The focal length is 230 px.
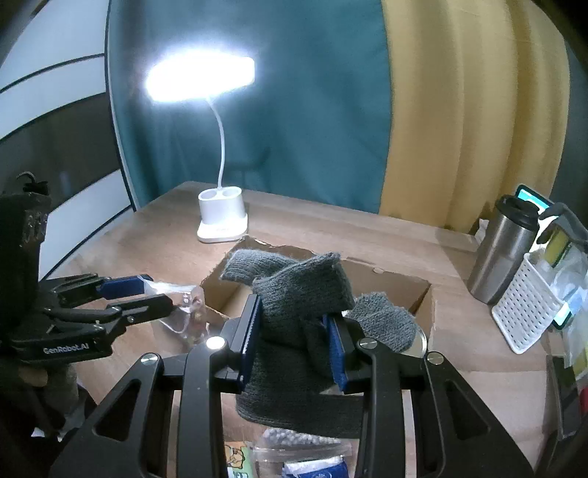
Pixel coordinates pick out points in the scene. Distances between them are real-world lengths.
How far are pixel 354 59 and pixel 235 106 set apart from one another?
0.292 m

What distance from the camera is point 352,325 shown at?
92 mm

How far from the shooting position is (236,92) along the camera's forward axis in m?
0.435

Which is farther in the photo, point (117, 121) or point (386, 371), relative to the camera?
point (117, 121)

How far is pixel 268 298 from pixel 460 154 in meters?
0.436

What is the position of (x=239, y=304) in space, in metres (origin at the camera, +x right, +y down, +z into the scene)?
(-0.070, 0.087, 0.300)

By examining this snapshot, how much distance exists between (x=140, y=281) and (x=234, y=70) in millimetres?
285

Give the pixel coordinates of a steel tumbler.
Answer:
(504, 250)

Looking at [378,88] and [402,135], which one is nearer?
[378,88]

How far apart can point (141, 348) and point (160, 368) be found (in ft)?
0.830

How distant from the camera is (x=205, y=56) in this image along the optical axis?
20.5 cm

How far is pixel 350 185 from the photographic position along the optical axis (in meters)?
0.487

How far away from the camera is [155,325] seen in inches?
6.66

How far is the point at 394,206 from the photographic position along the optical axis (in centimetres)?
46.9

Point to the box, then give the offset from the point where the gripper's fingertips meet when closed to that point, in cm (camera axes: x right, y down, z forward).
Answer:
[390, 279], offset (11.7, 1.0, 12.1)

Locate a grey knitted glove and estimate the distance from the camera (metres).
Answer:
(294, 294), 0.109 metres

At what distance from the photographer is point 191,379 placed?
0.057 m

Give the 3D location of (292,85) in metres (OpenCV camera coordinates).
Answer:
(0.004, -0.317, 0.383)

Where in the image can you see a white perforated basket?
[529, 305]

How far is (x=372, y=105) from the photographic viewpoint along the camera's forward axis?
13.95 inches

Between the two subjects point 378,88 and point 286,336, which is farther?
point 378,88
